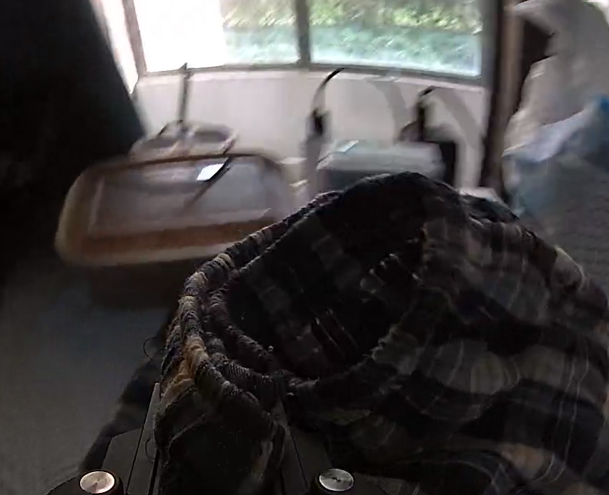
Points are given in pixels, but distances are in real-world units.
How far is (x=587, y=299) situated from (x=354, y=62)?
1.71 metres

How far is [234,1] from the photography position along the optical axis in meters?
1.55

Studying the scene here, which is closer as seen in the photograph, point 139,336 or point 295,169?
point 139,336

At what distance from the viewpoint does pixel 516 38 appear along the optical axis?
1.005 feet

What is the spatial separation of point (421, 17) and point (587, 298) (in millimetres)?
1696

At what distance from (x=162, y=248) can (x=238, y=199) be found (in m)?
0.06

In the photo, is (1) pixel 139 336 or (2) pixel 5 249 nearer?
(1) pixel 139 336

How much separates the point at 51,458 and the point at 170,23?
184.0 cm

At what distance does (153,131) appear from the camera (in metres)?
0.35

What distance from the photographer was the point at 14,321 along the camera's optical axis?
259 millimetres

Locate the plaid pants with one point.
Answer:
(418,340)

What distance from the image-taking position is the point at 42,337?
0.818 ft

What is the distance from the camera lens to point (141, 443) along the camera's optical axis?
0.267 ft

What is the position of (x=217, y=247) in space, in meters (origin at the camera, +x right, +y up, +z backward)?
(-0.051, 0.000, -0.253)

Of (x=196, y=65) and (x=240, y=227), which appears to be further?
(x=196, y=65)

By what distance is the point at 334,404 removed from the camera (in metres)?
0.11

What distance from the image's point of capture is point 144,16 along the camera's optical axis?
1615 mm

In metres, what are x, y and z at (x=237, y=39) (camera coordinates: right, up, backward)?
(-0.238, 0.856, -1.644)
